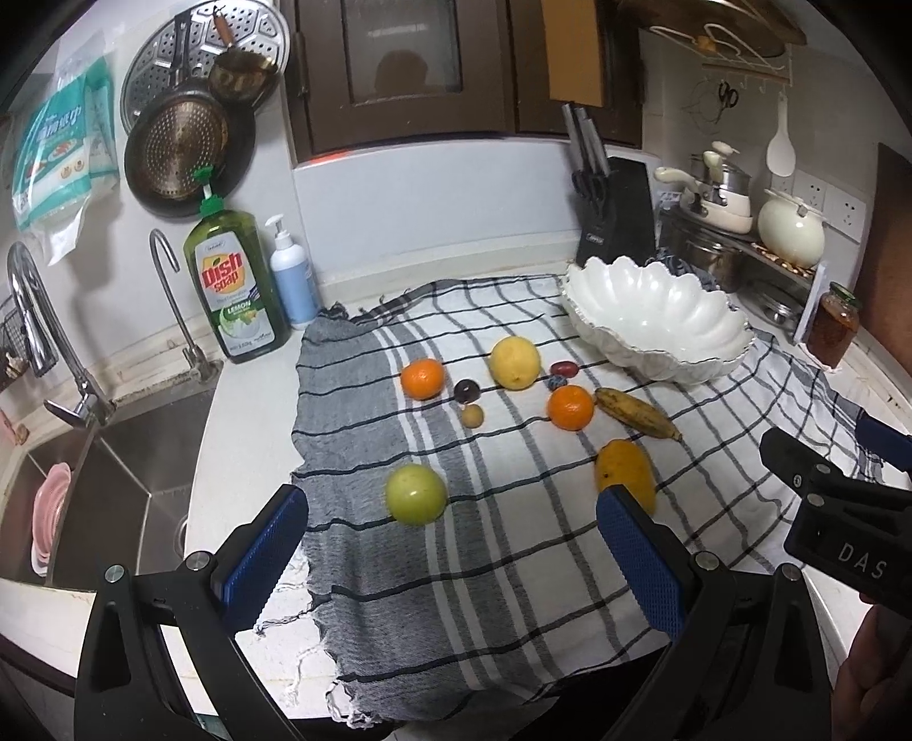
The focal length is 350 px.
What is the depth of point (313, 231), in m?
0.499
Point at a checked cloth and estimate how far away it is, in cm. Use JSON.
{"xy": [479, 608], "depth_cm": 21.3}
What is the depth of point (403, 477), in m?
0.258
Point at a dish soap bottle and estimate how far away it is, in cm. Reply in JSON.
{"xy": [232, 279], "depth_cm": 39.3}
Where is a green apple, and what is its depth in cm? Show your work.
Pixel: (416, 492)
Opposite edges: (413, 463), (418, 525)
Size in pixels = √((418 - 413)² + (525 - 463)²) = 62 px
Real size ≈ 4.9 cm
Distance = focal length · real size / size in pixels = 350 · 4.9 / 62 = 27.7 cm
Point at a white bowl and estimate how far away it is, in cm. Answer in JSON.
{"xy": [654, 322], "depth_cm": 47.0}
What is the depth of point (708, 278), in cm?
53.9
